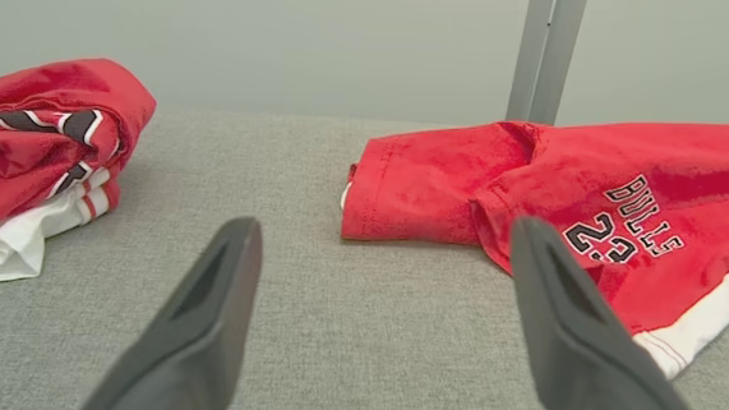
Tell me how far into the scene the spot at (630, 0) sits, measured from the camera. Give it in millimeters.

813 mm

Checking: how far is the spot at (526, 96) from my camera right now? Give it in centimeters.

86.7 cm

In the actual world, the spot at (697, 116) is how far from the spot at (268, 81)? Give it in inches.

24.2 in

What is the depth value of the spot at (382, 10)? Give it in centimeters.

79.6 cm

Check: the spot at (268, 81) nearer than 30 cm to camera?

no

